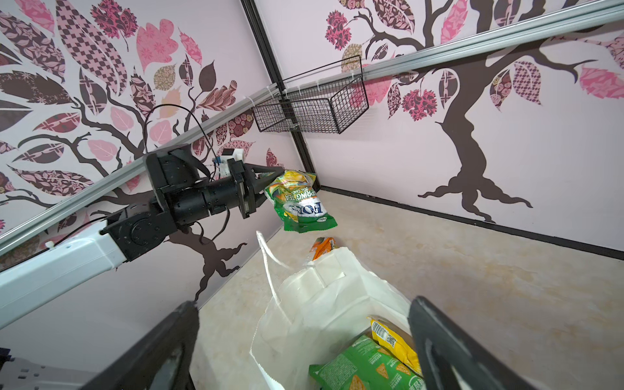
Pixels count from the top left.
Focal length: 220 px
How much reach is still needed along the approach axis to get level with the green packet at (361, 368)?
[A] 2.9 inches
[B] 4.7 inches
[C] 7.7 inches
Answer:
[B]
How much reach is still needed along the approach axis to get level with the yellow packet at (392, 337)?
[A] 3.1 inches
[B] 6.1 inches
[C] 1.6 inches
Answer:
[B]
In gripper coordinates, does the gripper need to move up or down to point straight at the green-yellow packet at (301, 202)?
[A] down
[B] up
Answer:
[A]
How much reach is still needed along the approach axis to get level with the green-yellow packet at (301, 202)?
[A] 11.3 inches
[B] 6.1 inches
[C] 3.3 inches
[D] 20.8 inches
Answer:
[A]
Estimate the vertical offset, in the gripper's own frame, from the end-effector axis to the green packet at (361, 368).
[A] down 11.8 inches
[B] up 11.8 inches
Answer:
[A]
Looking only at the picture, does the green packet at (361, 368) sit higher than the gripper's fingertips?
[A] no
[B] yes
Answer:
[A]
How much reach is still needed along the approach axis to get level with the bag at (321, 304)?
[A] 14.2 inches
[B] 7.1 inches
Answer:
[B]
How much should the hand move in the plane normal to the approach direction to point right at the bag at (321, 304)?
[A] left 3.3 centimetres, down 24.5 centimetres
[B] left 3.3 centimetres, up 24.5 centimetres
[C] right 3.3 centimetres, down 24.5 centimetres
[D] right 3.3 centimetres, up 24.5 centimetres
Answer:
[C]
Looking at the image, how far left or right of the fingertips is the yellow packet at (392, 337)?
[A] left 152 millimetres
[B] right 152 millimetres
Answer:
[B]
